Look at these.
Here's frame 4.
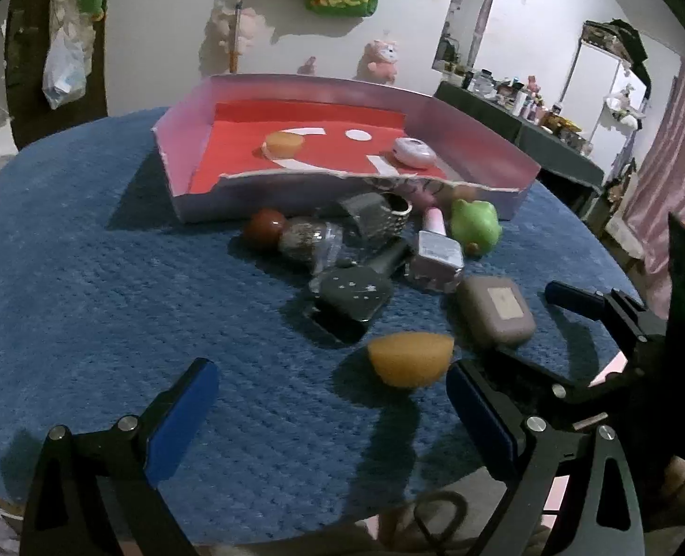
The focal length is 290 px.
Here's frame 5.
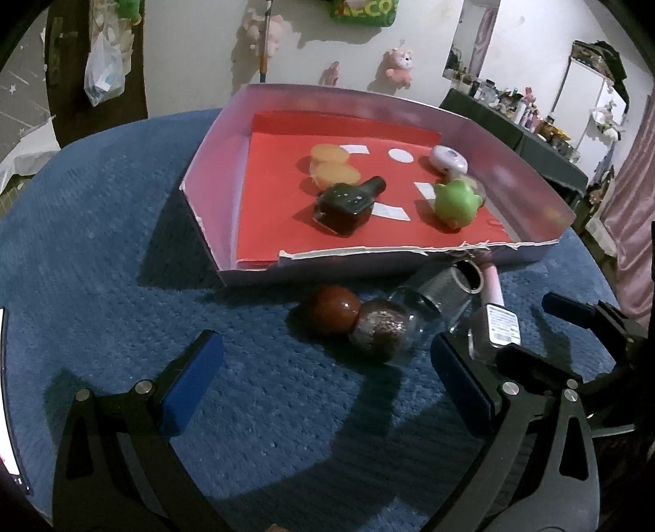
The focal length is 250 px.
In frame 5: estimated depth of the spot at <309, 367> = 11.8 centimeters
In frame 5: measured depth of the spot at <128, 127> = 29.2 centimeters
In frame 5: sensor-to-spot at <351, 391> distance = 11.3 centimeters
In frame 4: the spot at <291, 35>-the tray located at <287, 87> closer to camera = the tray located at <287, 87>
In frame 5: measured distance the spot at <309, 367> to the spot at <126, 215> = 19.0 centimeters
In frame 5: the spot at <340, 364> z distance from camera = 12.1 centimeters
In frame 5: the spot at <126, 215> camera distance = 16.2 centimeters
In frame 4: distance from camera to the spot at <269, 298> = 14.7 centimeters
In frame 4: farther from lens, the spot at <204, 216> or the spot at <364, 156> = the spot at <364, 156>
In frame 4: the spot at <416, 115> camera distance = 37.4 centimeters
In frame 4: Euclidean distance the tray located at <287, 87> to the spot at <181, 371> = 34.5 centimeters
